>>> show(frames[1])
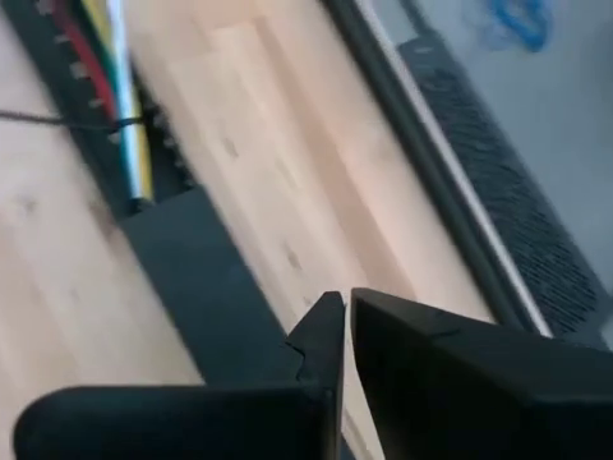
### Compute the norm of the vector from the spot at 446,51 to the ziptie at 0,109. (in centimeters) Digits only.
67.4

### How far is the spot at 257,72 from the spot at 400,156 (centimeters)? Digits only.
12.9

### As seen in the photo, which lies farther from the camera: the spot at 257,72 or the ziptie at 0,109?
spot at 257,72

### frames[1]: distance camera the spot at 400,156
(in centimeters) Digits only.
33.4

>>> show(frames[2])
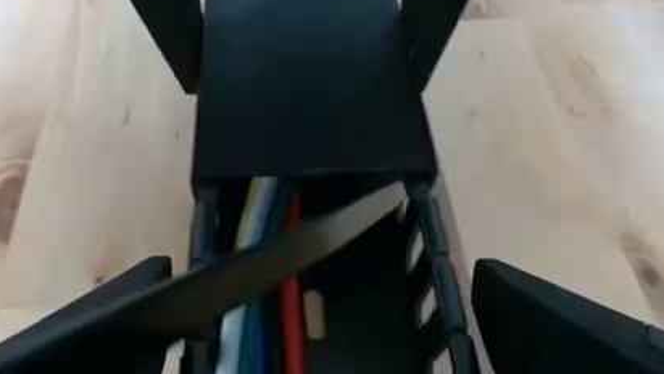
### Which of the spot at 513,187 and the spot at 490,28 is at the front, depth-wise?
spot at 513,187

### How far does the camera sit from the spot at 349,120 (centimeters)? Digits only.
11.6

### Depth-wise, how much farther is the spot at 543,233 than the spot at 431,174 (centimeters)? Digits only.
4.8

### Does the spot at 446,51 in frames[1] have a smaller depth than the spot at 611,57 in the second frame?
no

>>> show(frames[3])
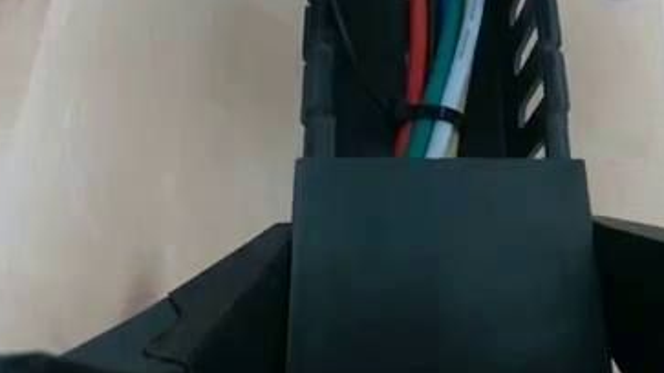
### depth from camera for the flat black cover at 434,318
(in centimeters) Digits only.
8.9

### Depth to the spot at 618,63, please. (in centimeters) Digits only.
15.7

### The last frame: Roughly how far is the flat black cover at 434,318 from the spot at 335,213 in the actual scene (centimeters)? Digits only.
2.2

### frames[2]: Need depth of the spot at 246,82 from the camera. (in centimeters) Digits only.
12.0

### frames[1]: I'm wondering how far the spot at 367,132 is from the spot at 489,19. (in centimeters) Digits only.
156.5

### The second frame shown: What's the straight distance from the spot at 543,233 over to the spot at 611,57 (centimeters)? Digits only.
8.7

